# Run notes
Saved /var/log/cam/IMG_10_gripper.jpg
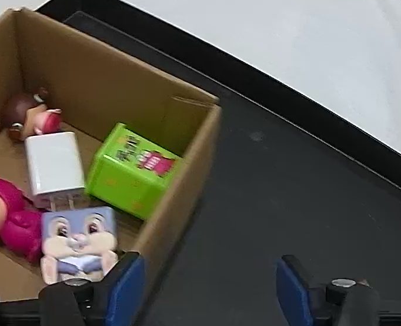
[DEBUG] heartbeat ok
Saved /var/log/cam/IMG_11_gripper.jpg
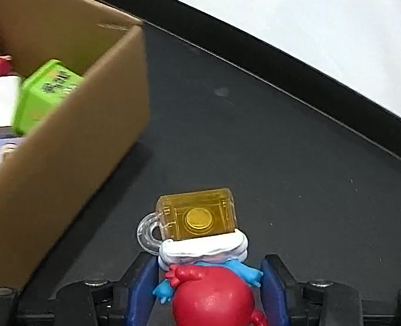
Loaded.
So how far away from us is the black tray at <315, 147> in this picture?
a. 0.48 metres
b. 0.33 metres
b
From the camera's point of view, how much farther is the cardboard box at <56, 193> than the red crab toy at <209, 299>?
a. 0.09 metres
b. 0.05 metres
a
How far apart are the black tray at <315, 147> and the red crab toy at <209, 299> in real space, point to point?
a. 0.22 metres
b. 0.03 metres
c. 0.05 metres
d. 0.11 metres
a
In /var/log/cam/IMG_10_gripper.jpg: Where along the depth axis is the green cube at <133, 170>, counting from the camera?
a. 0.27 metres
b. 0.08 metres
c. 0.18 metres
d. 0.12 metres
a
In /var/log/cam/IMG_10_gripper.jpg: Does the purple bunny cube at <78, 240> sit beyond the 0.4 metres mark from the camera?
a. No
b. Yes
a
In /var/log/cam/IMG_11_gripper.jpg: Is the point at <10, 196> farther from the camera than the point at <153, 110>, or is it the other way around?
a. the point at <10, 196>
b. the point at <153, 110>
b
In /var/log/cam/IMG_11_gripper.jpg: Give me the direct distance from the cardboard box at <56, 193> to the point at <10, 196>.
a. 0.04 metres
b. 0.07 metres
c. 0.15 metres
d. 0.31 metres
a
